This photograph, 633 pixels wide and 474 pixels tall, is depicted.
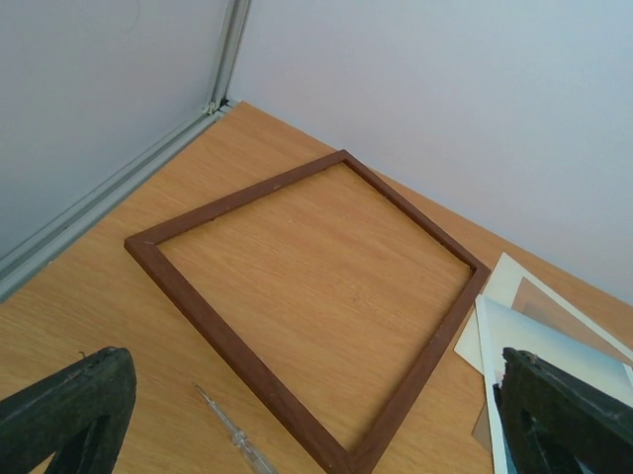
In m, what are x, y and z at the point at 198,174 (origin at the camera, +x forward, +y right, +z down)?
(0.544, -0.162, -0.084)

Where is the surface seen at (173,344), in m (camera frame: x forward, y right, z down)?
(0.370, -0.134, 0.106)

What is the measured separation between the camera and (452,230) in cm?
70.2

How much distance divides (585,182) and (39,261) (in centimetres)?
78.8

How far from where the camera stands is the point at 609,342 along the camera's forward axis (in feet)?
2.148

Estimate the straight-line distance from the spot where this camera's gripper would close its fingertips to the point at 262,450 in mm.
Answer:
293

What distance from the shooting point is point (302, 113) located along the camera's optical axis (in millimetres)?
720

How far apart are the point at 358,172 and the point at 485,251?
27.0cm

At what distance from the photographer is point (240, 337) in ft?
1.322

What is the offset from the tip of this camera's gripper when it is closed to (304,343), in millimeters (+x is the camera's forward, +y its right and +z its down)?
(332, -11, 87)

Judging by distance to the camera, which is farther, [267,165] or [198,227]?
[267,165]

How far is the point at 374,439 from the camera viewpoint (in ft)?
1.208

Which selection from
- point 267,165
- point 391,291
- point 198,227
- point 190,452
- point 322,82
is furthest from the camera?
point 322,82

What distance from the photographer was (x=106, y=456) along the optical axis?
8.3 cm

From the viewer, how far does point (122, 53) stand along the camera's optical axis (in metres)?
0.416

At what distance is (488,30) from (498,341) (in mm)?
448

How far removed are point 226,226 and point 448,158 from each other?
0.423 metres

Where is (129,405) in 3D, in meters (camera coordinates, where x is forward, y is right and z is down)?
(0.092, -0.044, 0.041)

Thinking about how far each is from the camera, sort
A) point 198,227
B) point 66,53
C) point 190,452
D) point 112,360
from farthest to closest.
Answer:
point 198,227 → point 66,53 → point 190,452 → point 112,360

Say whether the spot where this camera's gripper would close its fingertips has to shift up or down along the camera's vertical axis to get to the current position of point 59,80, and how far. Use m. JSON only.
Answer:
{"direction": "up", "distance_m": 0.174}

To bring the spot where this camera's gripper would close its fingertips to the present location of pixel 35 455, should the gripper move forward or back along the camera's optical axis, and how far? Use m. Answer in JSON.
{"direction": "back", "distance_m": 0.032}

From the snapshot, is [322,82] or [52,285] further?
[322,82]

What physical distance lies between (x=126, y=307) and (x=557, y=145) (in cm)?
66.7

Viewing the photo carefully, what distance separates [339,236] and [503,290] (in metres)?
0.299

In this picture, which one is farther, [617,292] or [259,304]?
[617,292]

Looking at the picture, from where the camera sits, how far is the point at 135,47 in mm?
434

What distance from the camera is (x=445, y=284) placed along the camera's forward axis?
0.588 metres
